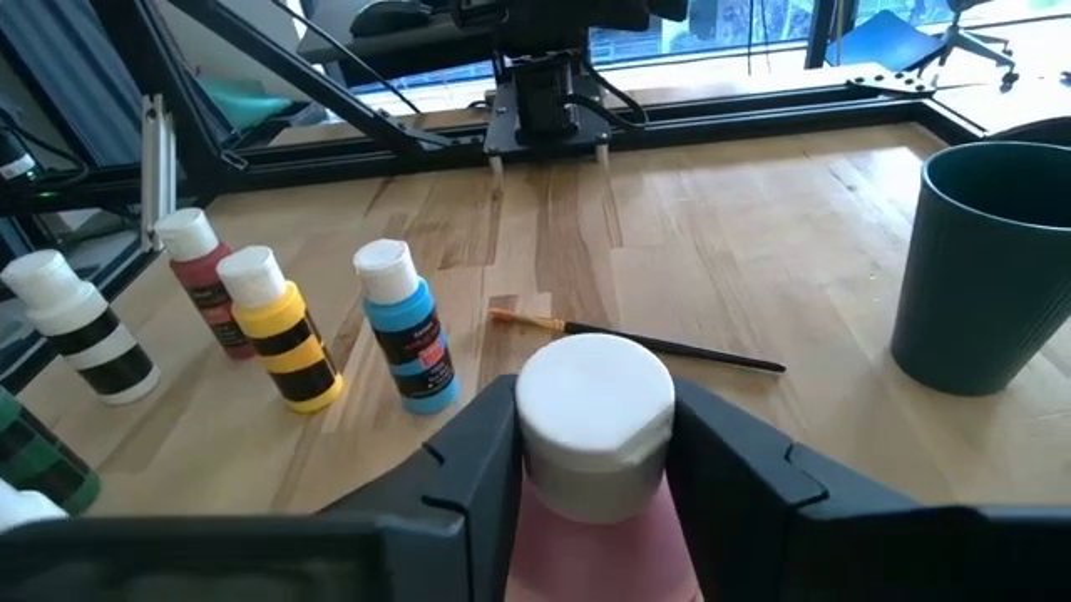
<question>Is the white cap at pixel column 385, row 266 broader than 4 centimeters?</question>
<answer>no</answer>
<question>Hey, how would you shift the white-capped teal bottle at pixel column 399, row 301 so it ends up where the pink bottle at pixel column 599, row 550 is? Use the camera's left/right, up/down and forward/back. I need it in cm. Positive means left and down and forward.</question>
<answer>-8.0, 4.4, -16.4</answer>
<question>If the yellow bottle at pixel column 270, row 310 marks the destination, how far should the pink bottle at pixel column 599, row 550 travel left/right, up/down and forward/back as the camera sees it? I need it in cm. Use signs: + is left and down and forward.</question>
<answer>15.0, -4.0, 17.7</answer>
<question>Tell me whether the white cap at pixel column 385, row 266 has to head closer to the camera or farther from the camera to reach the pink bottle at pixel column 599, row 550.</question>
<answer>closer</answer>
